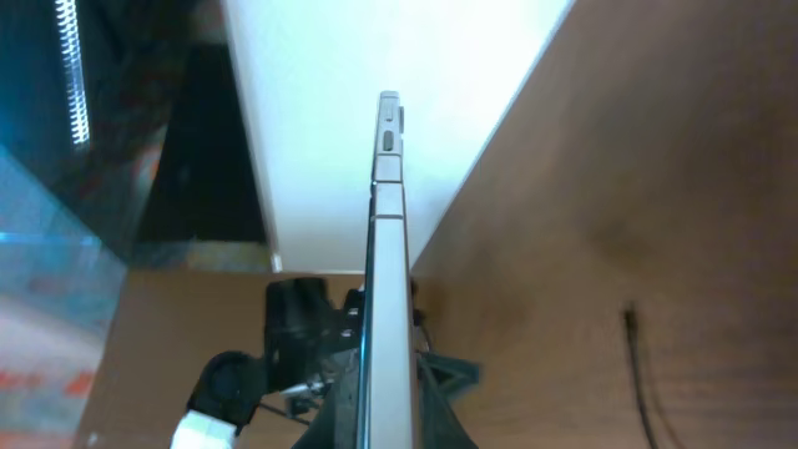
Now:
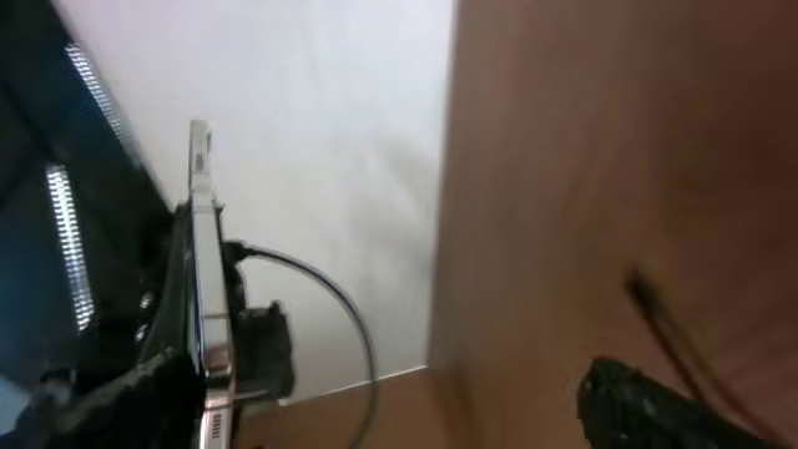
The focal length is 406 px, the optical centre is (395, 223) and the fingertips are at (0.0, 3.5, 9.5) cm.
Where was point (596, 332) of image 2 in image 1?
[585, 328]
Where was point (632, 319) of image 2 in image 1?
[615, 334]
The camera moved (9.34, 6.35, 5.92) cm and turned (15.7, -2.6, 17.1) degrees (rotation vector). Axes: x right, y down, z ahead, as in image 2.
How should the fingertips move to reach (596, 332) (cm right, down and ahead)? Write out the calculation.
In image 1: (585, 328)
Lens distortion: small
Without the rotation = (585, 328) rotated by (-15.7, 2.6, -17.1) degrees = (671, 387)
Parallax in x = 671 - 596 = 75 px
Pixels from centre = 671 - 395 = 276 px
Depth = (focal length * move right - pixels from centre * move ahead) / parallax = (406 * 9.34 - 276 * 5.92) / 75 = (3792.04 - 1633.92) / 75 = 2158.12 / 75 = 28.8 cm
Right of the camera: about 14.4 cm
Down from the camera: about 7.8 cm
Offset = (right, down, depth) - fingertips = (14.4, 7.8, 28.8) - (0.0, 3.5, 9.5) = (14.4, 4.3, 19.3) cm
Between the fingers? no
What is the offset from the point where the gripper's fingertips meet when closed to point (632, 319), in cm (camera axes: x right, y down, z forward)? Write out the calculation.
In image 1: (615, 334)
Lens distortion: small
Without the rotation = (615, 334) rotated by (-15.7, 2.6, -17.1) degrees = (707, 384)
Parallax in x = 707 - 632 = 75 px
Pixels from centre = 707 - 395 = 312 px
Depth = (focal length * move right - pixels from centre * move ahead) / parallax = (406 * 9.34 - 312 * 5.92) / 75 = (3792.04 - 1847.04) / 75 = 1945 / 75 = 25.9 cm
Right of the camera: about 15.3 cm
Down from the camera: about 6.2 cm
Offset = (right, down, depth) - fingertips = (15.3, 6.2, 25.9) - (0.0, 3.5, 9.5) = (15.3, 2.7, 16.4) cm
Between the fingers? no
